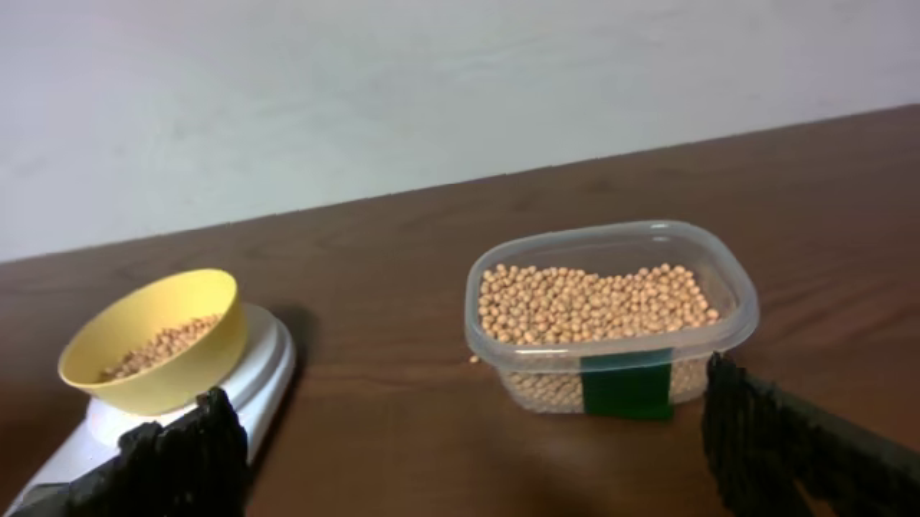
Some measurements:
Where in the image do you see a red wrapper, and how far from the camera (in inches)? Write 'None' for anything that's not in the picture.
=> None
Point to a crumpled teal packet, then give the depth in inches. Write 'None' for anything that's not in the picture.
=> None
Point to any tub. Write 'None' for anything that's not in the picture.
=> (611,315)
